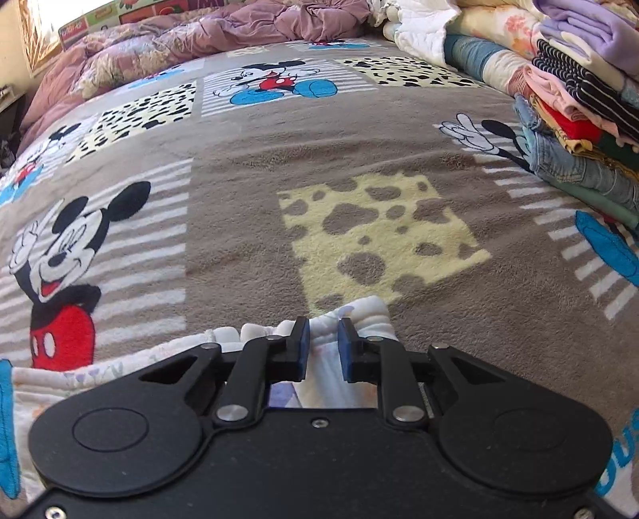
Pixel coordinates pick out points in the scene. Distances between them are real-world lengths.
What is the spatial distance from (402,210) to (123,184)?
0.302 meters

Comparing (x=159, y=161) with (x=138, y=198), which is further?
(x=159, y=161)

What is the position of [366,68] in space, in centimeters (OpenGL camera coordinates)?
(9.8, 41.0, -54.9)

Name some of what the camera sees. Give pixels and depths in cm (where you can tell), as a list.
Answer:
- rumpled mauve quilt (239, 31): 84.4 cm
- cream floral garment (359, 315)
- brown Mickey Mouse blanket (248, 191): 25.4 cm

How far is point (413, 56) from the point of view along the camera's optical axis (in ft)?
2.272

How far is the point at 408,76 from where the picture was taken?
51.6 centimetres

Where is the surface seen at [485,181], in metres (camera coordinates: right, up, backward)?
(0.169, 0.078, -0.266)

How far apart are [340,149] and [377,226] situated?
0.118m

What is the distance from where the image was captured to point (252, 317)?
0.572 feet

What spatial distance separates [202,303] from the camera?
0.181 meters

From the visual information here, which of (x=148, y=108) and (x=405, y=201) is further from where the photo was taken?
(x=148, y=108)

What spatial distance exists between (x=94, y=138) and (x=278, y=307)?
1.799 ft

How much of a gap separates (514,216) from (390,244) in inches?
5.17

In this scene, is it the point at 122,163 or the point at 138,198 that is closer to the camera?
the point at 138,198

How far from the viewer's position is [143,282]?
190 millimetres

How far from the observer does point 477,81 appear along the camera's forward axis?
540 mm

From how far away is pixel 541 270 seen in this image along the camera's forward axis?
19.0cm

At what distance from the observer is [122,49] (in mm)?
730
